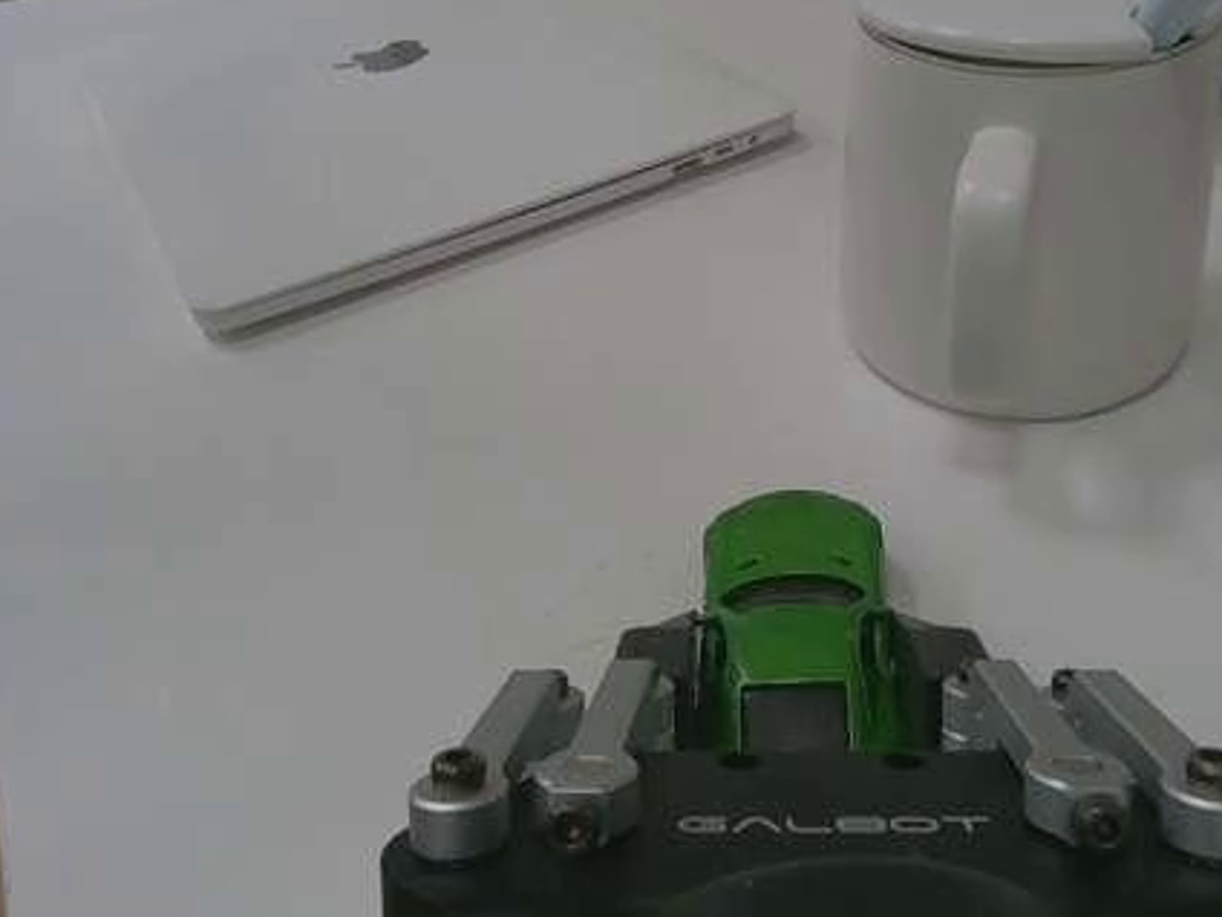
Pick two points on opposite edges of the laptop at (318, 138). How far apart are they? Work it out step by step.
Actual size ≈ 20.3 cm
Edge pixels: (140, 202), (648, 21)
Apparent size = sqrt((648 - 140)^2 + (202 - 21)^2) = 539 px
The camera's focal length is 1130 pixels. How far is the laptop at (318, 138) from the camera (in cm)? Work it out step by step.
Distance from the camera = focal length * actual size / apparent size = 1130 * 20.3 / 539 = 42.6 cm
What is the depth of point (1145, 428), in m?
0.27
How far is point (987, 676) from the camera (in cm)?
16.4
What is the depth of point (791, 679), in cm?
19.1
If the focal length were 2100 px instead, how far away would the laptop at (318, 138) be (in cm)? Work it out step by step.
Distance from the camera = focal length * actual size / apparent size = 2100 * 20.3 / 539 = 79.1 cm
